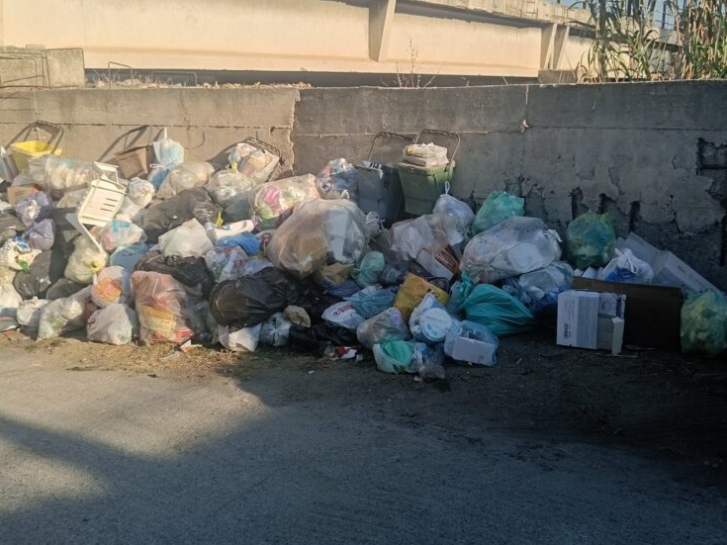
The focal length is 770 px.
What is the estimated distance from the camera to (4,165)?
950cm

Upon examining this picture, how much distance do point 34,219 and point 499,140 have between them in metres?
4.51

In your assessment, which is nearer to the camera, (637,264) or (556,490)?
(556,490)

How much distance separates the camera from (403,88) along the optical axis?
23.5ft

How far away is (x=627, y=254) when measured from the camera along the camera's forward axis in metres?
5.53

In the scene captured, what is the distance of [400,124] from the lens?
285 inches

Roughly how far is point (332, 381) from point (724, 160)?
3152mm

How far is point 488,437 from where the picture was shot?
3.84 meters

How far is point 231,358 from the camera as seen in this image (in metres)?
5.41

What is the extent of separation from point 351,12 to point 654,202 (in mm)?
12845

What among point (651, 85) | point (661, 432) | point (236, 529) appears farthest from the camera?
point (651, 85)

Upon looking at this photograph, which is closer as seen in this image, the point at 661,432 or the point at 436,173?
the point at 661,432

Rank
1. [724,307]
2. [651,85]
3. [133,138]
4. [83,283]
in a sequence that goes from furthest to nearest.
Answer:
[133,138] → [83,283] → [651,85] → [724,307]

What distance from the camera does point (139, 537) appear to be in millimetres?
2962

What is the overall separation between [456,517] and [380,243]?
3.64 metres

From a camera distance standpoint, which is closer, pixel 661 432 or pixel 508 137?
pixel 661 432

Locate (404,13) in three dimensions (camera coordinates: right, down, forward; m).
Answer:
(0.96, -6.08, 18.36)

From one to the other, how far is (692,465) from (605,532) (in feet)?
2.78

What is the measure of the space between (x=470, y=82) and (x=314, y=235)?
54.9ft

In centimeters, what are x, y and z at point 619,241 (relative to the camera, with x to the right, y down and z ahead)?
(197, -23, 586)

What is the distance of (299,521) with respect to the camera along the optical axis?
303 cm

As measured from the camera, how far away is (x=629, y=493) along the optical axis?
319 cm

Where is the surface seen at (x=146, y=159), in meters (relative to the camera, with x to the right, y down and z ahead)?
(-2.38, -1.23, 8.56)
